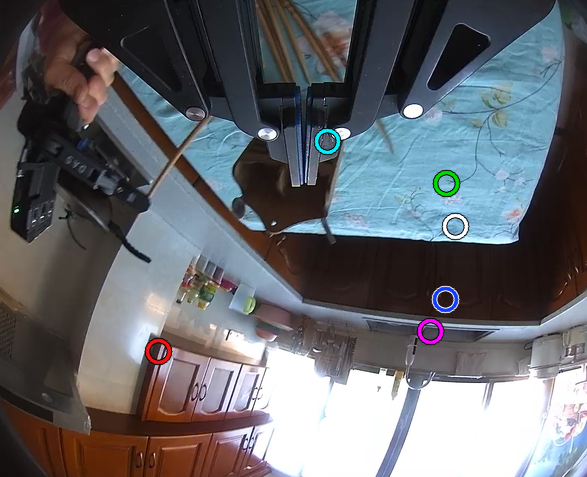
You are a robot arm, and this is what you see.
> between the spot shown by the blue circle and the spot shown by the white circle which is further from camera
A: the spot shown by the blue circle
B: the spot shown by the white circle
A
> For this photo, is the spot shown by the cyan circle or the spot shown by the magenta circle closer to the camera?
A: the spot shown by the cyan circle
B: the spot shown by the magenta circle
A
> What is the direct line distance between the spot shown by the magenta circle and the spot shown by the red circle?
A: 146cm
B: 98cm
A
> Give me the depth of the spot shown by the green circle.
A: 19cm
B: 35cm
B
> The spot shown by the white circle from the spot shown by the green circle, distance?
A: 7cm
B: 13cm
B
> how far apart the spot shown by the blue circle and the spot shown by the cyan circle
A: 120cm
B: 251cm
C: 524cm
A
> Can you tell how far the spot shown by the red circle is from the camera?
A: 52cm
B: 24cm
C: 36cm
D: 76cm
D
